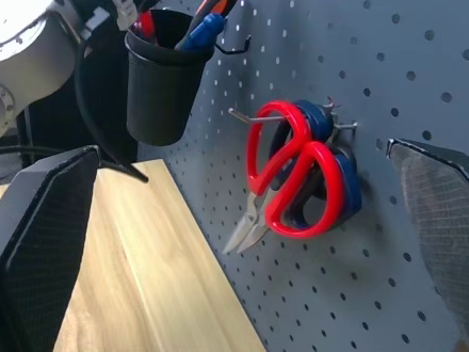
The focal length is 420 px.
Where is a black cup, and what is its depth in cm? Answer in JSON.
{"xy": [165, 76], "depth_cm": 36.4}
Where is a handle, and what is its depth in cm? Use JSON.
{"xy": [314, 153], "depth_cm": 23.8}
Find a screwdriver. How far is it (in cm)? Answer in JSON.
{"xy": [220, 1], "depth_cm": 35.2}
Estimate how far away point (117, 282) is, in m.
0.459
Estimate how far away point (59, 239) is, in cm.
7.9
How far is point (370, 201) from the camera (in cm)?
26.2
